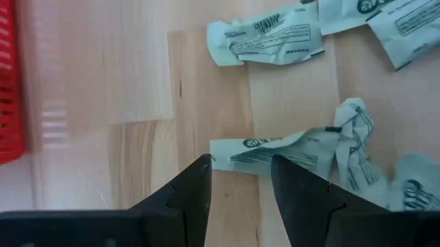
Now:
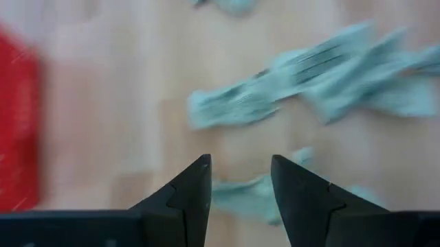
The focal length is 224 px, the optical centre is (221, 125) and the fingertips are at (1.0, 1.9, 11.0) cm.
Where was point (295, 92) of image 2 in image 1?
[359, 24]
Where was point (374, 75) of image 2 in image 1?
out of view
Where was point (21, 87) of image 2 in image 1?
out of view
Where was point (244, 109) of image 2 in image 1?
[283, 46]
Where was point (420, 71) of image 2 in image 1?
out of view
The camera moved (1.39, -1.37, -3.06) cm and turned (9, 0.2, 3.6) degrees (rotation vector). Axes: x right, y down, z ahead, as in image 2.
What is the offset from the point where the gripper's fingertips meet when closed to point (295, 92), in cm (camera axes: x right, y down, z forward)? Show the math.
In image 1: (359, 24)
Lens distortion: small
Without the rotation = (359, 24) rotated by (-9, -0.2, -3.6) degrees = (345, 56)
Disparity in x = 345 - 295 = 50 px
Pixels from centre = 345 - 221 = 124 px
Depth = (focal length × move right - pixels from centre × move ahead) / disparity = (224 × 1.39 - 124 × (-3.06)) / 50 = (311.36 - (-379.44)) / 50 = 690.8 / 50 = 13.8 cm
Right of the camera = (x - centre x) × depth / focal length = (295 - 221) × 13.8 / 224 = 4.6 cm
Down from the camera = (y - centre y) × depth / focal length = (92 - 125) × 13.8 / 224 = -2.0 cm
Offset = (right, down, depth) - fingertips = (4.6, -2.0, 13.8) - (1.0, 1.9, 11.0) = (3.6, -3.9, 2.8) cm
Between the fingers? no
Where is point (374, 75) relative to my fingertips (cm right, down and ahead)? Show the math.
In image 1: out of view, so can't triangulate
Depth ≈ 12.4 cm
Right of the camera = (x - centre x) × depth / focal length = (374 - 221) × 12.4 / 224 = 8.5 cm
Down from the camera = (y - centre y) × depth / focal length = (75 - 125) × 12.4 / 224 = -2.8 cm
Offset = (right, down, depth) - fingertips = (8.5, -2.8, 12.4) - (1.0, 1.9, 11.0) = (7.5, -4.7, 1.4) cm
Between the fingers? no
